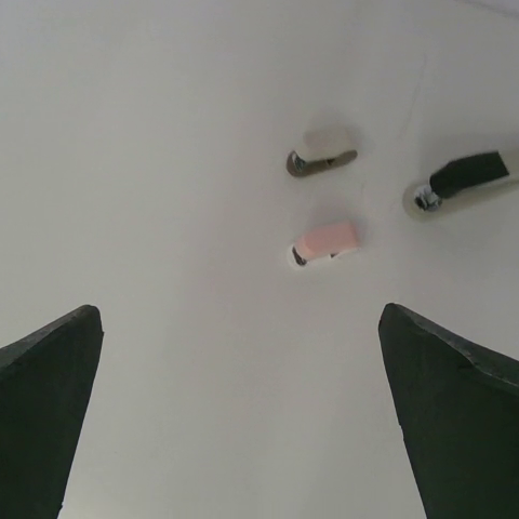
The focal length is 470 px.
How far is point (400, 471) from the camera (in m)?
0.387
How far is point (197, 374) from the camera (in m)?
0.398
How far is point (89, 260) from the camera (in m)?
0.419
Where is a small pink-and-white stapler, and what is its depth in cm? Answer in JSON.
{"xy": [331, 240], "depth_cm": 39.2}
